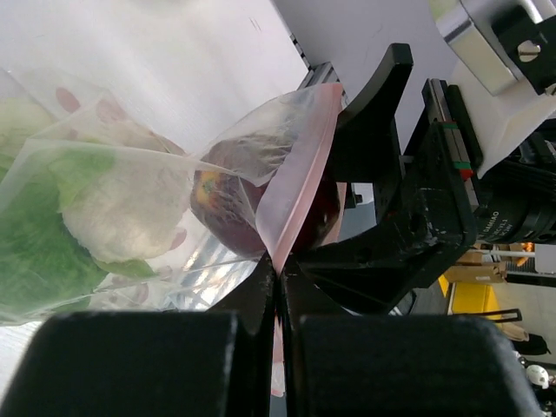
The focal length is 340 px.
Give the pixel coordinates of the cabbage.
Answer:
(35,252)

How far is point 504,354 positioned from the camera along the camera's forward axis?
32 millimetres

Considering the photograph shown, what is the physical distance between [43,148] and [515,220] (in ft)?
1.217

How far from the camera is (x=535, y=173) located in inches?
6.28

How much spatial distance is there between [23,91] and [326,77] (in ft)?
1.732

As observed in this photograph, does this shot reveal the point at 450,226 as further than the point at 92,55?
No

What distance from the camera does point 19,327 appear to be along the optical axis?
306 mm

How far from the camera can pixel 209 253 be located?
43.1 centimetres

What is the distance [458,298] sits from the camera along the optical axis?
404.5 centimetres

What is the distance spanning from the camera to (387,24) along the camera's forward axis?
59.7cm

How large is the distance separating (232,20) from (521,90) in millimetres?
484

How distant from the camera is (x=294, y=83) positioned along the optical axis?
0.619 m

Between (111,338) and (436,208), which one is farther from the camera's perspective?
(436,208)

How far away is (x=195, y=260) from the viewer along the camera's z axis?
0.423 metres

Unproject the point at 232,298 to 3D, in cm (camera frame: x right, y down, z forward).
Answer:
(-1.3, 2.3, 8.9)

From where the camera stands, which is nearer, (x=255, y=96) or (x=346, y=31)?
(x=255, y=96)

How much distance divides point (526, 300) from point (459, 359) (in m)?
4.884

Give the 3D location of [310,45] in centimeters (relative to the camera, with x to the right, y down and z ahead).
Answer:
(6.0, -33.6, 68.5)
